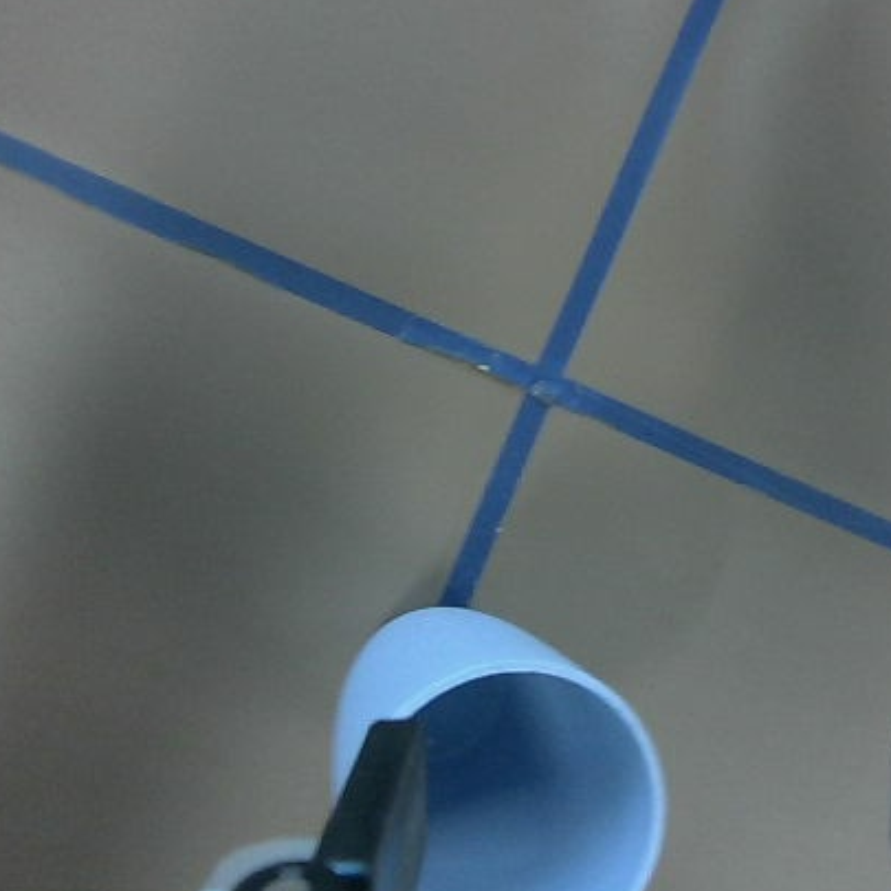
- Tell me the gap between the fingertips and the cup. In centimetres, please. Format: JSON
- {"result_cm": 15.3}
